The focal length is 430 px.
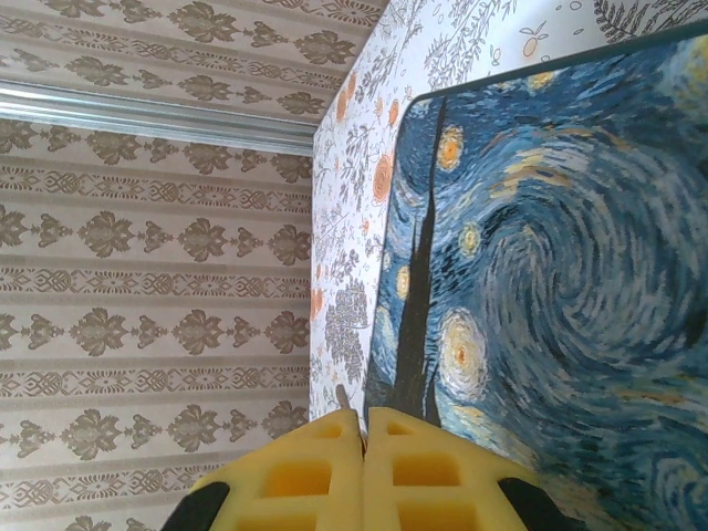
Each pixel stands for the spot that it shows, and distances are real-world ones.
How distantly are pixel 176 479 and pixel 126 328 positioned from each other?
0.763 ft

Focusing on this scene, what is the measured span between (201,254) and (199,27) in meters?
0.322

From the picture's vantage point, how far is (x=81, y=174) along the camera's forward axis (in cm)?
62.9

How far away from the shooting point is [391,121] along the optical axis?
1.182ft

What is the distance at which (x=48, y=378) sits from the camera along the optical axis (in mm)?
589

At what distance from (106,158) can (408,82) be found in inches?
20.46

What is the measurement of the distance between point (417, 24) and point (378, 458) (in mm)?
328

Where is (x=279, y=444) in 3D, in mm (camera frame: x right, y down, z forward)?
(-14, 31, 75)

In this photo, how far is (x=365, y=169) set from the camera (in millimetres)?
418

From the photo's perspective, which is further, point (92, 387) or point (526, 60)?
point (92, 387)

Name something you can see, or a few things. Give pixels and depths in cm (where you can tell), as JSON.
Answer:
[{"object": "key", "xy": [344, 396], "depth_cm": 44.9}, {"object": "tin lid", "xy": [553, 254]}]

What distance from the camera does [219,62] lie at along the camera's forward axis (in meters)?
0.544

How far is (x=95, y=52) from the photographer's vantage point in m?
0.524

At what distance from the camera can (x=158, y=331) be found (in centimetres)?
64.0

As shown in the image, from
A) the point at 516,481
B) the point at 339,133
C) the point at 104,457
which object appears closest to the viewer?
the point at 516,481

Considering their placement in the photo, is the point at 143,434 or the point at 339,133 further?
the point at 143,434

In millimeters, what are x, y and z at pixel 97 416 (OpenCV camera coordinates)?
(-366, 213, 603)

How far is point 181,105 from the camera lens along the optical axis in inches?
25.58
